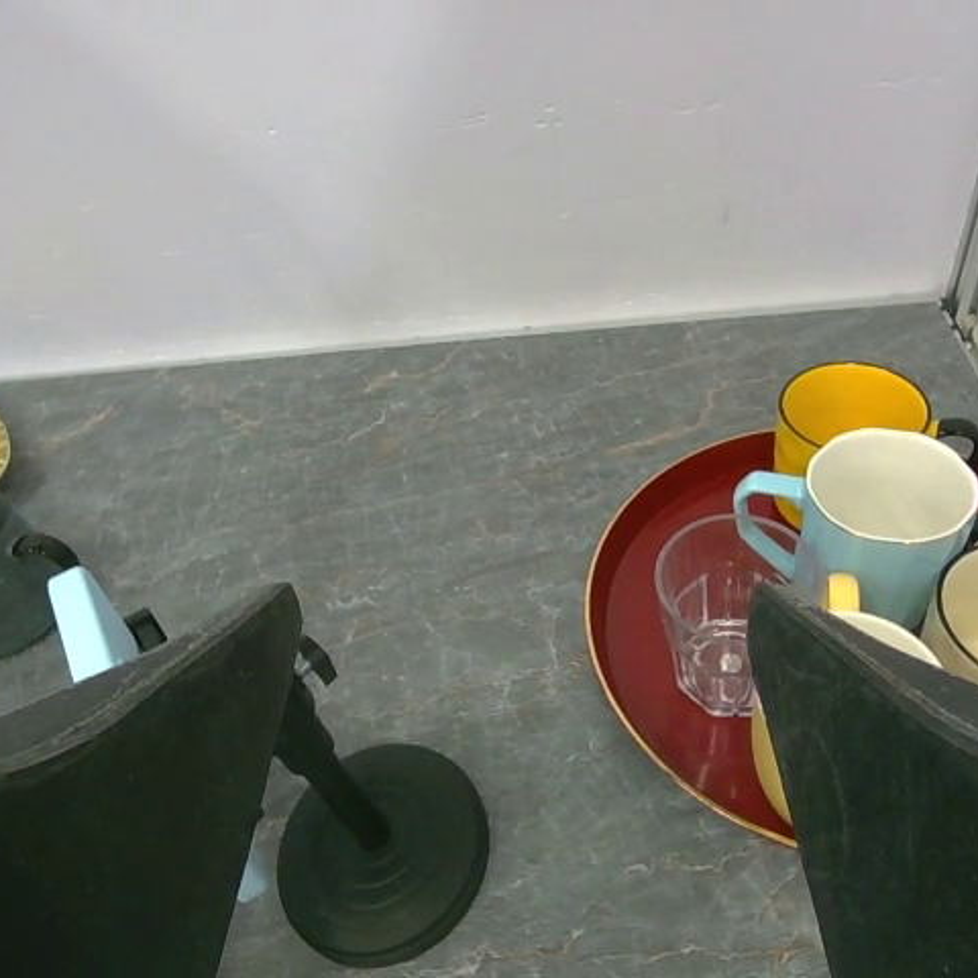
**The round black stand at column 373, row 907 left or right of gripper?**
left

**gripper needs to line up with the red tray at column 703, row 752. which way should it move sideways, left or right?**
right

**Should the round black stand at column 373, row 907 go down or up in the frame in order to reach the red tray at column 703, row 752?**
up

